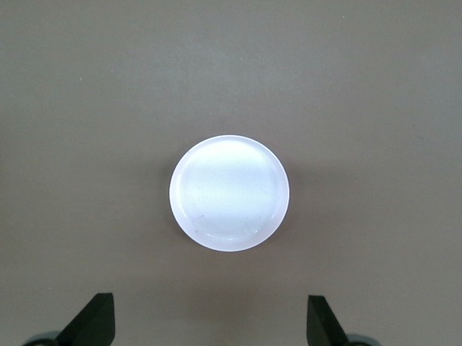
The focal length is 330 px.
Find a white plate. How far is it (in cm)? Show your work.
Position in the image: (230, 190)
Edge pixels: (176, 167), (282, 219)
Size in pixels = √((282 - 176)² + (219 - 167)²) = 118 px
Physical size ≈ 18.5 cm
Distance from the camera = focal length × physical size / size in pixels = 330 × 18.5 / 118 = 51.7 cm
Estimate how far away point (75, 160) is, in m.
0.512
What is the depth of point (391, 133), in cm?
51.6
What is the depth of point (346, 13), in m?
0.480
